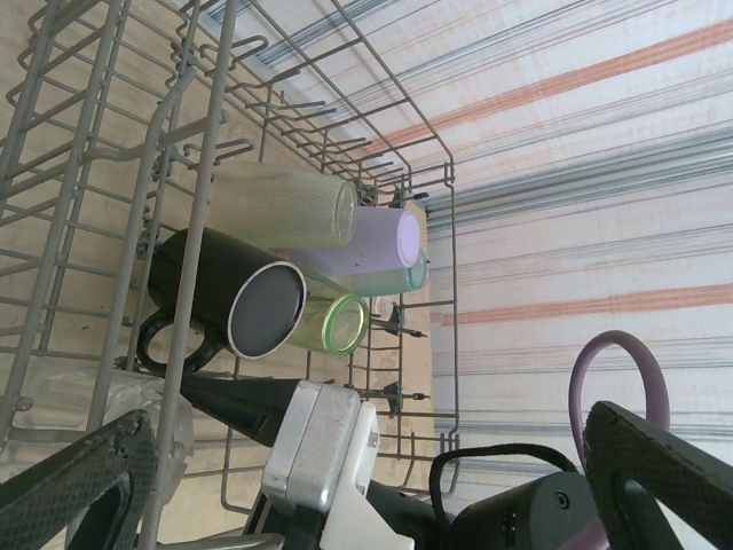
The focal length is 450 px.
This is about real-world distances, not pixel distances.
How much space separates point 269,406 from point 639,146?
33.70 inches

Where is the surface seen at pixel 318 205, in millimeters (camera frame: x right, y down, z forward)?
(-36, -55, 373)

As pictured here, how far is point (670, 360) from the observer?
76.8 centimetres

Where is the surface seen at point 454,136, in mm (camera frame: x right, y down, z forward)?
(163, -239, 787)

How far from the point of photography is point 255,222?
1.269 feet

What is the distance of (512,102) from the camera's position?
0.697 m

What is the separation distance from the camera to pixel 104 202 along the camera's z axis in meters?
0.365

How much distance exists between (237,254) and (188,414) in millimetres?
128

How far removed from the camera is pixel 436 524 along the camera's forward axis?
0.217m

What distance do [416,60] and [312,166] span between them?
0.205 metres

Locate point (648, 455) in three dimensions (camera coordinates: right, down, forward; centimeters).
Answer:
(4.8, 3.1, 7.4)

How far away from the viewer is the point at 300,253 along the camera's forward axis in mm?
487

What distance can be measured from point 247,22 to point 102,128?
26.2cm

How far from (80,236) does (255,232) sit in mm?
135

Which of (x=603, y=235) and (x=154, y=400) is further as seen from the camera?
(x=603, y=235)

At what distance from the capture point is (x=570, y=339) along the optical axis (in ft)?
2.808

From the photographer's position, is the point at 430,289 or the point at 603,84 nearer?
the point at 603,84

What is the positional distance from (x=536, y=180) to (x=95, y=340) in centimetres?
84.8

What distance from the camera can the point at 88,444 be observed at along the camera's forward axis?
0.250 ft

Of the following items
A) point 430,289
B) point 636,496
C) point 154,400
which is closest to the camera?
point 636,496

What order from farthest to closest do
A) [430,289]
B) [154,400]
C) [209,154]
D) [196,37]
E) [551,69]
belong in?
[430,289] > [551,69] > [196,37] > [154,400] > [209,154]

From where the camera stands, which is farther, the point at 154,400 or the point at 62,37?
the point at 62,37

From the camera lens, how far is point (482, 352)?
93.5 centimetres
